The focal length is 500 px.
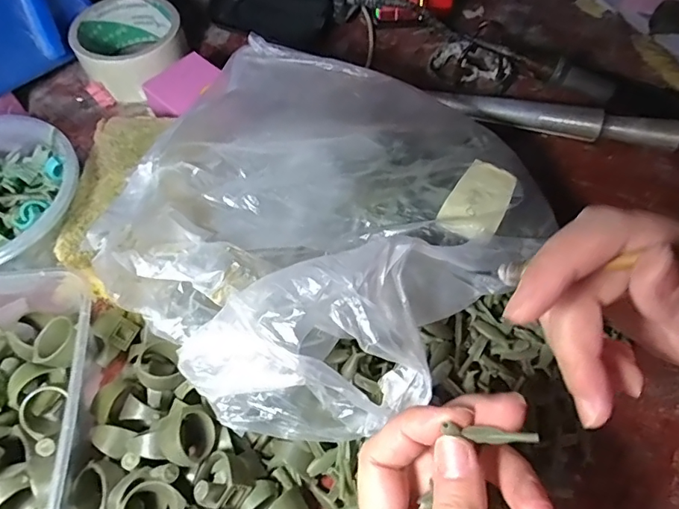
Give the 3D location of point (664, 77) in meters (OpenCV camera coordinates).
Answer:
(0.277, -0.151, 0.420)

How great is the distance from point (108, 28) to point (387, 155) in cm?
30.2

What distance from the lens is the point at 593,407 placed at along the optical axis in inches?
7.45

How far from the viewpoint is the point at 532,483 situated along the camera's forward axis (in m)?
0.184

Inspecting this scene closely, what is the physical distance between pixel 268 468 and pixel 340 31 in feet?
1.235

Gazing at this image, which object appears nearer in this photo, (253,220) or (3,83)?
(253,220)

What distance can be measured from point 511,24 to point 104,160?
1.248 ft

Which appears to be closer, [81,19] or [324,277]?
[324,277]

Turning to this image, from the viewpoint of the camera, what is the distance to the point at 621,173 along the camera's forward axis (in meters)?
0.375

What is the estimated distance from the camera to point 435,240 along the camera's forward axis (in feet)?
0.903

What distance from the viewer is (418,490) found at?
0.211 m

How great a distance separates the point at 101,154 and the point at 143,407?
0.170 m

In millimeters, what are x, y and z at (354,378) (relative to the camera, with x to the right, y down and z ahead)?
(8, 65, 262)

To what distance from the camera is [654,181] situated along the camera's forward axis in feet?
1.215

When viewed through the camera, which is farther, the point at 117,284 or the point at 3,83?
the point at 3,83

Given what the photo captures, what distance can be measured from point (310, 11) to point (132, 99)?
0.168 meters

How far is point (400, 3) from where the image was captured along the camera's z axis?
424 millimetres

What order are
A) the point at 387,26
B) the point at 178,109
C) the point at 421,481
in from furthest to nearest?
the point at 387,26 > the point at 178,109 > the point at 421,481

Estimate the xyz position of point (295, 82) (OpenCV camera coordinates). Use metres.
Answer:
(-0.028, -0.107, 0.312)

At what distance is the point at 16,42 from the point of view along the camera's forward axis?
0.383 m

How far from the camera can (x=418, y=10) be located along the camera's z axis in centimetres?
42.8

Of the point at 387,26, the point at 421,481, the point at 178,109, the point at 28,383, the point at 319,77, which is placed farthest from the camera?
the point at 387,26
